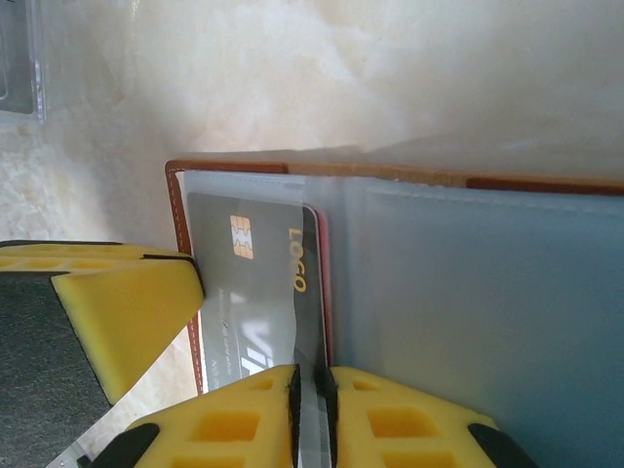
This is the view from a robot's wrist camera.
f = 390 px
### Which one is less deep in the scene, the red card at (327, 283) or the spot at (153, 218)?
The red card at (327, 283).

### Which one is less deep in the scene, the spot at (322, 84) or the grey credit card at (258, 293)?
The spot at (322, 84).

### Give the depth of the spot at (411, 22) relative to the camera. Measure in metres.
0.064 metres.

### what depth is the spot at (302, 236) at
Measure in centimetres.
9.3 centimetres.

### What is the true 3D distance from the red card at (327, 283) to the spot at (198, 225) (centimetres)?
5.6 centimetres.

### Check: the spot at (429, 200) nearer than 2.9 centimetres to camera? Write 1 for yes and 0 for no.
0

